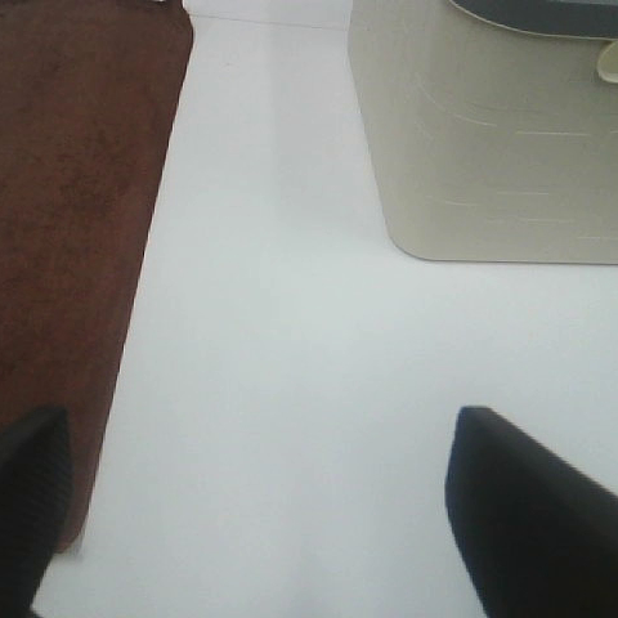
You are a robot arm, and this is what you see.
The TCP reaches the beige bin @ (513, 157) after a tool-frame translation of 16 centimeters right, 0 centimeters up and 30 centimeters forward.
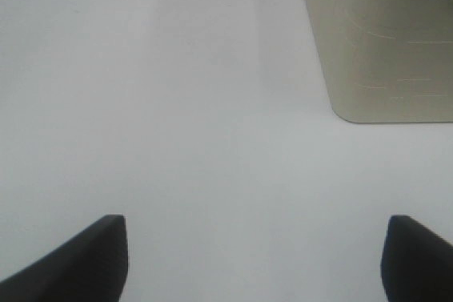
The TCP reaches the cream plastic bin @ (413, 38) after a tool-frame translation of 16 centimeters right, 3 centimeters up and 29 centimeters forward.
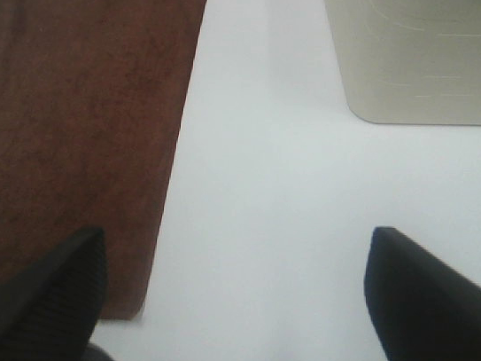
The TCP reaches the beige bin @ (426, 35) after a tool-frame translation of 17 centimeters right, 2 centimeters up and 29 centimeters forward.
